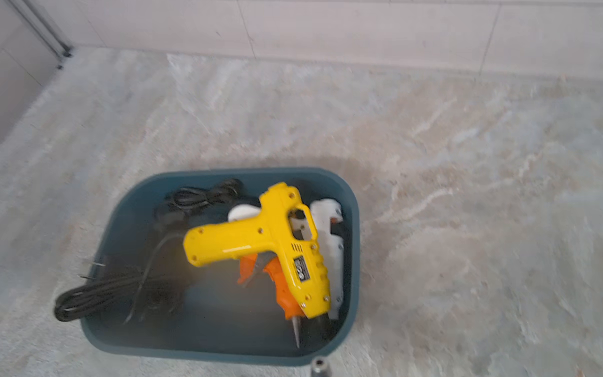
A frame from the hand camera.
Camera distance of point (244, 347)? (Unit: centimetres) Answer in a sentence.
Point (244, 347) appears at a camera distance of 31.7 centimetres.

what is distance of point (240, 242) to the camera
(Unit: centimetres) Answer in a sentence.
The estimated depth of point (240, 242) from the camera is 29.7 centimetres.

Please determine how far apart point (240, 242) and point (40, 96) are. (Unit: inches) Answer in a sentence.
The estimated distance from point (40, 96) to point (240, 242) is 21.4 inches.

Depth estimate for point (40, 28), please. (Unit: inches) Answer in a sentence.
The distance from the camera to point (40, 28) is 24.4 inches.

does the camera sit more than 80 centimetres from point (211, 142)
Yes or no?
no

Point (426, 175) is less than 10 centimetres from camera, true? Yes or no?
no

